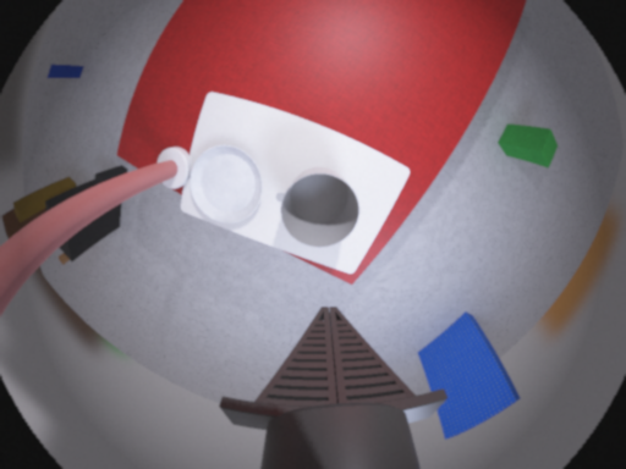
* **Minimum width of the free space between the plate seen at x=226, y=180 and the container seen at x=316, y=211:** 5.0 cm
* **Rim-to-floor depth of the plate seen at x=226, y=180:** 1.4 cm
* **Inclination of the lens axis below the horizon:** 64°
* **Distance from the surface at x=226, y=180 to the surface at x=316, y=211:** 19.2 cm
